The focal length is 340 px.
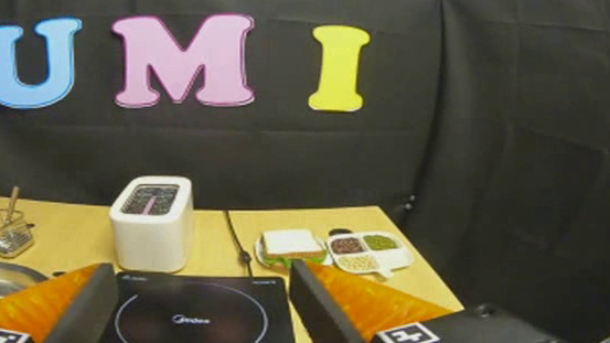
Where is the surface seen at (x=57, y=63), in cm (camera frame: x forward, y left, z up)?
(64.2, 61.5, 32.2)

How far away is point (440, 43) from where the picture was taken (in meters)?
0.921

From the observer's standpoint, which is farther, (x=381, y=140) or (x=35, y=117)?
(x=381, y=140)

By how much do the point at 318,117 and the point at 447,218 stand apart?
56.7 centimetres

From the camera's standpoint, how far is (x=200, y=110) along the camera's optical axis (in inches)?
31.58

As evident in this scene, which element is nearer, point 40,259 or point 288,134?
point 40,259

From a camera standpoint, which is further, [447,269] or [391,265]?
[447,269]

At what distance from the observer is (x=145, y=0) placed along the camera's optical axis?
0.650 meters

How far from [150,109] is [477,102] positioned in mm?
937

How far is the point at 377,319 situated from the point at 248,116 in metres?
0.793

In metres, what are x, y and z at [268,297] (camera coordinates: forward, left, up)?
(0.469, 0.042, -0.214)

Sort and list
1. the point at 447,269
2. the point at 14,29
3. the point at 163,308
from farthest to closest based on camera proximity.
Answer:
the point at 447,269
the point at 14,29
the point at 163,308

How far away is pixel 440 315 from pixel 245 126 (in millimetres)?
809

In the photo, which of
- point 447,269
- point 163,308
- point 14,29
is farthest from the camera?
point 447,269

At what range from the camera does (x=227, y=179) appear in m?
0.898

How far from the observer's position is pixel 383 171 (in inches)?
40.65

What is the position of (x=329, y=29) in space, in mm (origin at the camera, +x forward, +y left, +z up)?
(809, -89, 416)

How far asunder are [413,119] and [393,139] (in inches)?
3.87

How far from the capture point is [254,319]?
1.366 ft

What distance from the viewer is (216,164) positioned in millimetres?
874

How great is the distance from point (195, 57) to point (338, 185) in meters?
0.572

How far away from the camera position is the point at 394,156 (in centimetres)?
102.2

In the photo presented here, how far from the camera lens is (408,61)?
0.909 meters
